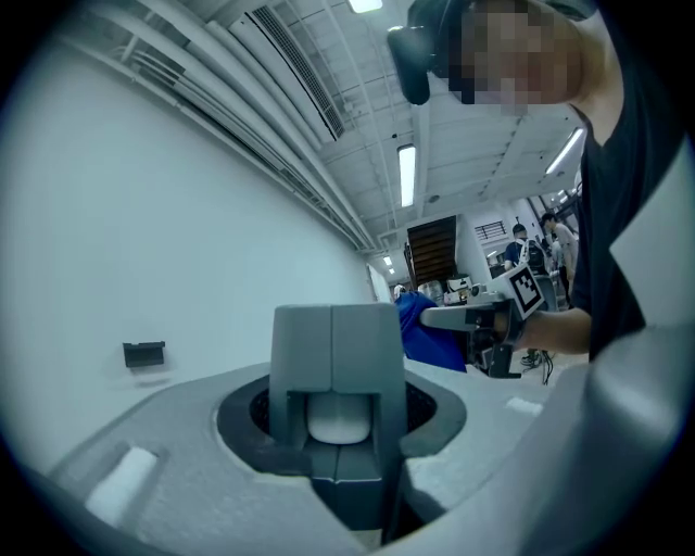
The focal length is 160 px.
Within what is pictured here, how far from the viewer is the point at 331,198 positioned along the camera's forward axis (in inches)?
80.36

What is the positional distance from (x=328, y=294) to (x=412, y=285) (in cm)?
364.0

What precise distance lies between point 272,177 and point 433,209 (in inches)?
131.69

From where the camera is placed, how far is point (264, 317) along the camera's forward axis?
1064mm

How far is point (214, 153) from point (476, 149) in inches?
124.83

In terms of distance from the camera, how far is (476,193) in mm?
2769

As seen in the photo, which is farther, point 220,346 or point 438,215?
point 438,215

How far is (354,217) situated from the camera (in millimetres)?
2544

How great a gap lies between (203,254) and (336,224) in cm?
211.9

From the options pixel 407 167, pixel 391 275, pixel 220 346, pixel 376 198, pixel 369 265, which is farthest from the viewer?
pixel 391 275

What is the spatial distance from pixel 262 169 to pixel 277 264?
39.61 inches

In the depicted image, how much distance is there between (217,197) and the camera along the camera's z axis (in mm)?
895

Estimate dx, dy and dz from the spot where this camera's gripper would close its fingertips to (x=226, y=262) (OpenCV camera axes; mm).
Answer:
(-719, -124, 779)

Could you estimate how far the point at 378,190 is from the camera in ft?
8.158

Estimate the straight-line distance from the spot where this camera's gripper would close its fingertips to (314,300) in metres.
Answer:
1.678

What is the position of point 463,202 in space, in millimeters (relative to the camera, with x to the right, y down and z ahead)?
(2742, -1620, 3060)

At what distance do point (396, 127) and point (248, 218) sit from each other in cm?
182.9

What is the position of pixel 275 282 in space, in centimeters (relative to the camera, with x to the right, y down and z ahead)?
(-53.8, 7.3, 126.6)

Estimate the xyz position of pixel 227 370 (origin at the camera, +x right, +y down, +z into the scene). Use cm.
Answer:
(-61.1, 51.9, 69.5)

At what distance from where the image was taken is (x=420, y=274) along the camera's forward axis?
4.534m

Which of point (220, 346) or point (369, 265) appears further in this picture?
point (369, 265)

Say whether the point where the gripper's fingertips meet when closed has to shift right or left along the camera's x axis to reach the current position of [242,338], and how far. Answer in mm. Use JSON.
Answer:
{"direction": "left", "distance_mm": 601}

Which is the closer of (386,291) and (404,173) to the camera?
(404,173)

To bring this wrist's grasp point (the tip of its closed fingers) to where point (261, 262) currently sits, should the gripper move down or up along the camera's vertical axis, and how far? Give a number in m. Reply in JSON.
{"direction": "up", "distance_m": 0.141}

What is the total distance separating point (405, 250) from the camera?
14.311 feet

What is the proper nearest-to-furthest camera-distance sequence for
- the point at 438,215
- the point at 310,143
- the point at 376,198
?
the point at 310,143, the point at 376,198, the point at 438,215

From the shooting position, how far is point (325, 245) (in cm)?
242.5
